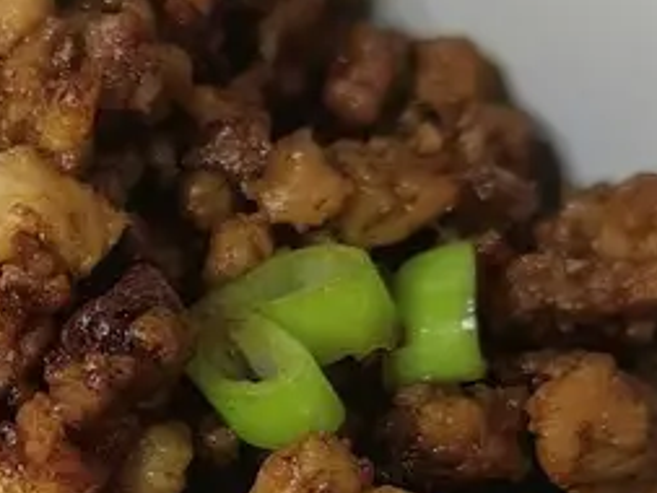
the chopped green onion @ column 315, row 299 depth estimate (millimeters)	200
